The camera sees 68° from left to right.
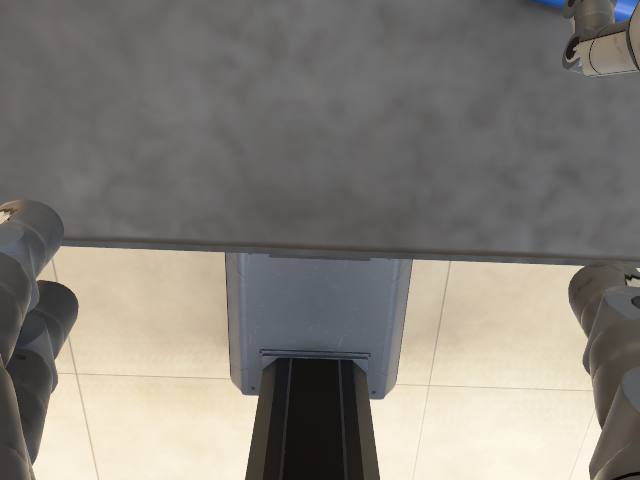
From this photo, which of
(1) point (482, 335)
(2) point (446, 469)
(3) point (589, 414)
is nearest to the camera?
(1) point (482, 335)

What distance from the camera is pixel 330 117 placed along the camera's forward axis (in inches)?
15.18

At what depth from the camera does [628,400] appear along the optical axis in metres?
0.07

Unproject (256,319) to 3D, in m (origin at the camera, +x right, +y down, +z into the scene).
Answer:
(-0.162, 0.203, 1.223)

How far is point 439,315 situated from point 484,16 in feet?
4.15

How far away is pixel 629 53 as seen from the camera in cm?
18.4

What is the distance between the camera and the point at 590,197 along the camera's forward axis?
1.356 ft

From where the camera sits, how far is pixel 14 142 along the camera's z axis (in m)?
0.39

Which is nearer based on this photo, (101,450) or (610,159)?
(610,159)

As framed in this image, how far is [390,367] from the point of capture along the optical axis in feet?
4.32

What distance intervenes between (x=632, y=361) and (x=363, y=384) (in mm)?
1171

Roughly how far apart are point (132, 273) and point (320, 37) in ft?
4.16

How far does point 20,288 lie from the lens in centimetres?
9.0

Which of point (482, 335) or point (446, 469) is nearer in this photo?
point (482, 335)

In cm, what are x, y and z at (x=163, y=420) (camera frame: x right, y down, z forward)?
(-55.9, 64.4, 170.6)

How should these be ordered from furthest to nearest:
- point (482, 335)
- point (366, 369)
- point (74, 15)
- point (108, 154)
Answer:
1. point (482, 335)
2. point (366, 369)
3. point (108, 154)
4. point (74, 15)

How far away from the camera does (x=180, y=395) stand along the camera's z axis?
1659 mm

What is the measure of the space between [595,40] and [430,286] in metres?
1.30

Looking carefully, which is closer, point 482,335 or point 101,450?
point 482,335

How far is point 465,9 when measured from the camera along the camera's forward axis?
353mm

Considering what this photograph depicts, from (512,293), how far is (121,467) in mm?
1547

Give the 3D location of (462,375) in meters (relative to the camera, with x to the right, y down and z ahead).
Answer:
(0.484, 0.460, 1.623)

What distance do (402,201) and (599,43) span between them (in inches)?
8.47
